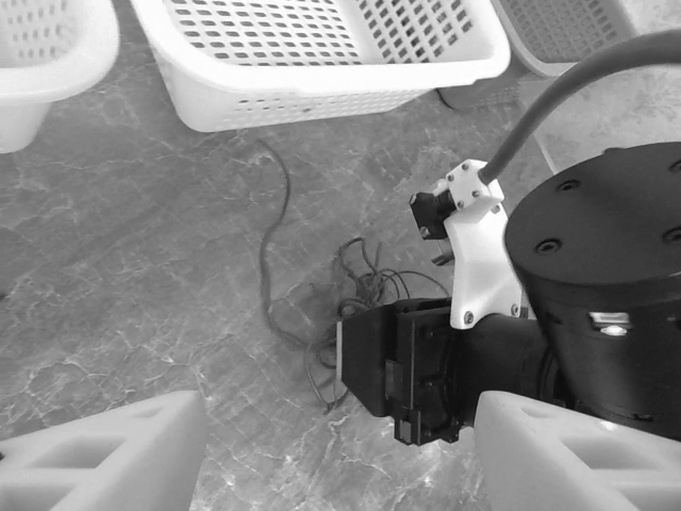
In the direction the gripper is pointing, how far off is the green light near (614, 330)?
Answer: 0.4 inches.
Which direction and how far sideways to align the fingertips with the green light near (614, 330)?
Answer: Just about 2.5 inches to the right.
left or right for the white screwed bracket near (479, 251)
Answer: That's right.
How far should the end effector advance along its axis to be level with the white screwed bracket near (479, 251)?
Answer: Roughly 4.4 inches.
